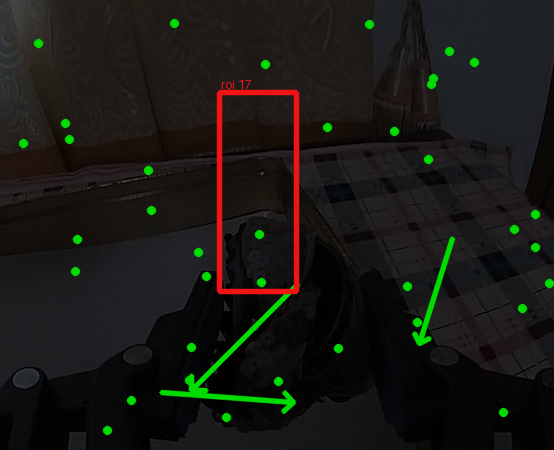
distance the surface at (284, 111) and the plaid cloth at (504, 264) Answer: 23.2 cm
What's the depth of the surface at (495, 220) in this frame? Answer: 25.6 cm
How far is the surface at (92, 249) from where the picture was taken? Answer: 23.9 cm
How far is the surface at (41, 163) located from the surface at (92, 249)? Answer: 16.3 cm
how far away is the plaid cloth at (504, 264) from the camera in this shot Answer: 22.0 cm
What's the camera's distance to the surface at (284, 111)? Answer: 34.8 cm
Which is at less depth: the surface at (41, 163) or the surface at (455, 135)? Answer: The surface at (41, 163)
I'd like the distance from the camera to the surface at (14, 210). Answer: 22.3 cm
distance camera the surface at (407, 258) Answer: 23.3 cm
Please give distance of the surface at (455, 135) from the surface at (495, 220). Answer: 23.8 cm
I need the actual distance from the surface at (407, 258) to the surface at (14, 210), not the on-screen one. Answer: 26.4 cm
